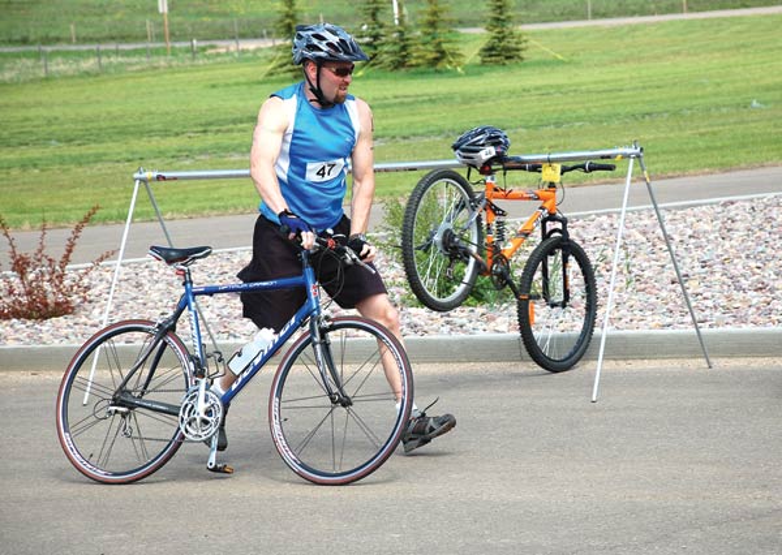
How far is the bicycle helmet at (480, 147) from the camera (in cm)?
1313.9
